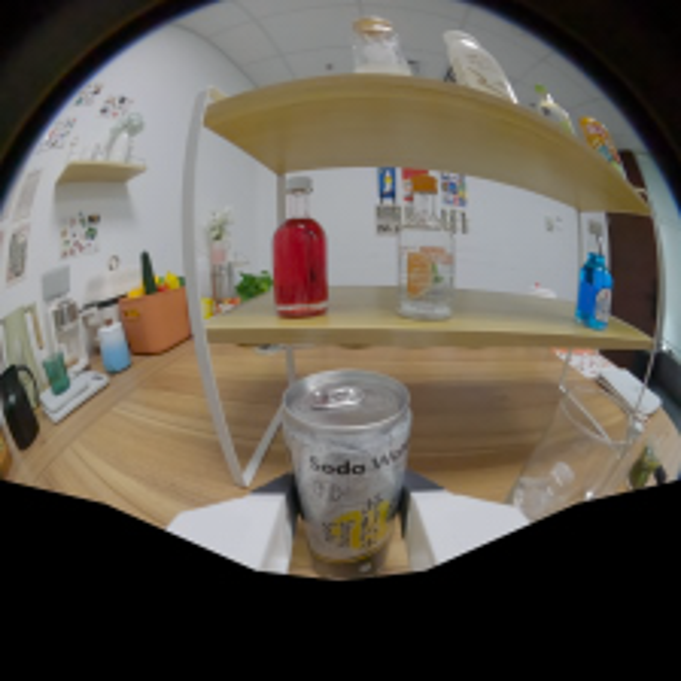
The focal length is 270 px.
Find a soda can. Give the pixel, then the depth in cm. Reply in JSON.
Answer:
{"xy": [348, 469], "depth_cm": 8.8}

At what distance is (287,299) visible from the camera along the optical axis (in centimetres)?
17.3

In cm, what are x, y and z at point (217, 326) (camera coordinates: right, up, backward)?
(-8.2, 1.0, -16.4)

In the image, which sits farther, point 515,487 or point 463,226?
point 463,226

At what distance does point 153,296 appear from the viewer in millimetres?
496

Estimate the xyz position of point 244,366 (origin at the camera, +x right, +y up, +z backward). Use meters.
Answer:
(-0.185, -0.046, -0.488)

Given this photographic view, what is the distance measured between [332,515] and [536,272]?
2431 millimetres

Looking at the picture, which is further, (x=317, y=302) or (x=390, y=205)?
(x=390, y=205)

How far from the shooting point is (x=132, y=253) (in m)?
0.740

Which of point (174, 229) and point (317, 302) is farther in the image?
point (174, 229)

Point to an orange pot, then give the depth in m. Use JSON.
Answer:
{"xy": [153, 317], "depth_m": 0.510}

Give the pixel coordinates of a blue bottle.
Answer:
(594, 290)

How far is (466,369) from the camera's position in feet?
1.498

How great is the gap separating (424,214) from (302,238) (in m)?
0.080

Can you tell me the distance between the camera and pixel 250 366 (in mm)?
487

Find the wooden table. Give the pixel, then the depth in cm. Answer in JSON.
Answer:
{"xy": [168, 442], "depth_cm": 26.4}

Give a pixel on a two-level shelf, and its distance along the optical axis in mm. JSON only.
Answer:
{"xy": [411, 129], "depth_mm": 162}

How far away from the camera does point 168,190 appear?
86.1 centimetres

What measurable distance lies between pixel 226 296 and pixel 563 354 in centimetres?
86.9

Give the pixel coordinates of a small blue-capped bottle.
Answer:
(110, 348)

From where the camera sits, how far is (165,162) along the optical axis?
771 millimetres

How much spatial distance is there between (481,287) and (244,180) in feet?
6.498

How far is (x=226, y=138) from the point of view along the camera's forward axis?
6.24 inches
